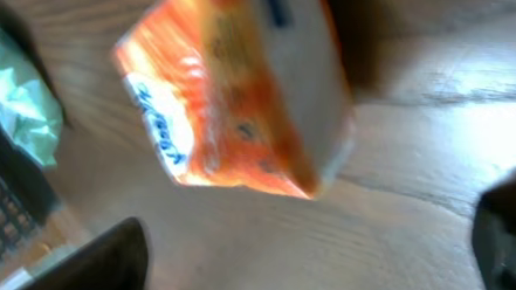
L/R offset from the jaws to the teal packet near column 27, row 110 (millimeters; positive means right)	-205
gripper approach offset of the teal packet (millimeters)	179
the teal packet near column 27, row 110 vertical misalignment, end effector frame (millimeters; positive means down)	52
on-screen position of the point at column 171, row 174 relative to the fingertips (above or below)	above
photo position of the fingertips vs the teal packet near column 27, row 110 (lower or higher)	lower
